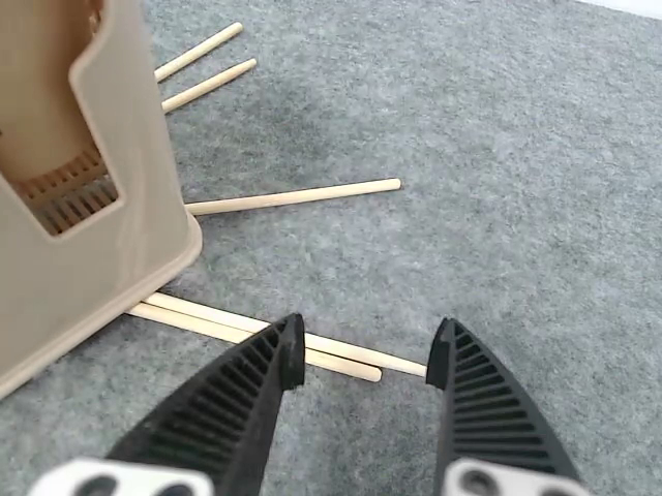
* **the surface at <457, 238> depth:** 223 mm.
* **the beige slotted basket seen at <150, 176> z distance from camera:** 153 mm.
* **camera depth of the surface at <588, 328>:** 202 mm.
